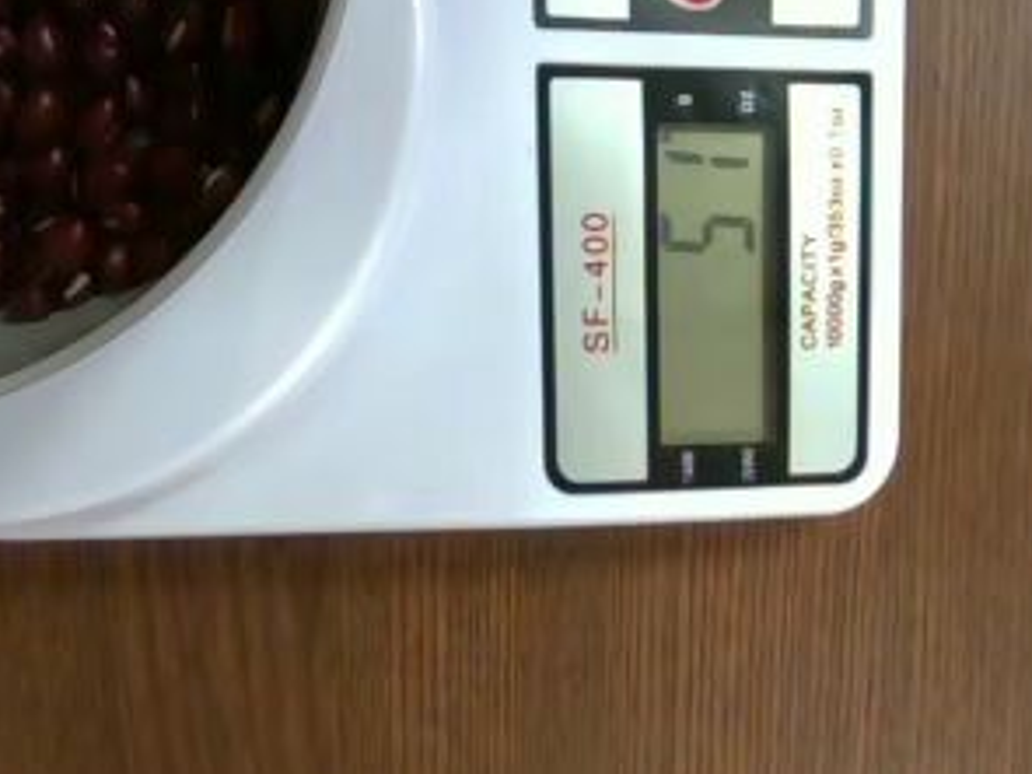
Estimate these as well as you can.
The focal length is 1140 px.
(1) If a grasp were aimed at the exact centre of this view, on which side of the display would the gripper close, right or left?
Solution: left
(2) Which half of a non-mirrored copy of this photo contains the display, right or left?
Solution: right
